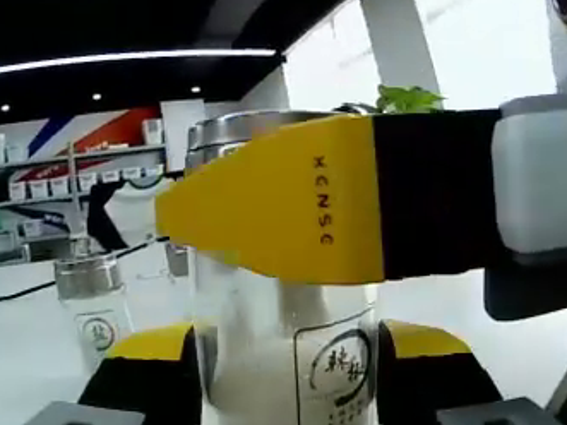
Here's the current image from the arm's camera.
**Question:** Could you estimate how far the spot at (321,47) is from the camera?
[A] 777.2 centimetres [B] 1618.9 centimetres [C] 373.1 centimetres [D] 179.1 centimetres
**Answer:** C

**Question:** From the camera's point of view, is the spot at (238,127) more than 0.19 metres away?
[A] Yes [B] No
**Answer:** B

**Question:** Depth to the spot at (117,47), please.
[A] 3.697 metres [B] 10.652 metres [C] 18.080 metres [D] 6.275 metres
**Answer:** A

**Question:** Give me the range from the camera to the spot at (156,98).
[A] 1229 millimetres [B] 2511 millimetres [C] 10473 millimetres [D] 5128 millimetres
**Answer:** D

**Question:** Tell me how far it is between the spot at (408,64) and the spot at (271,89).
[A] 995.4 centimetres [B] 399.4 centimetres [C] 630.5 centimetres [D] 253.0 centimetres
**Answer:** D

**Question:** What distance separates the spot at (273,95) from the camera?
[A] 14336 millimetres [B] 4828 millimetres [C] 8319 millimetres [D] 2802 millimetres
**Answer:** B

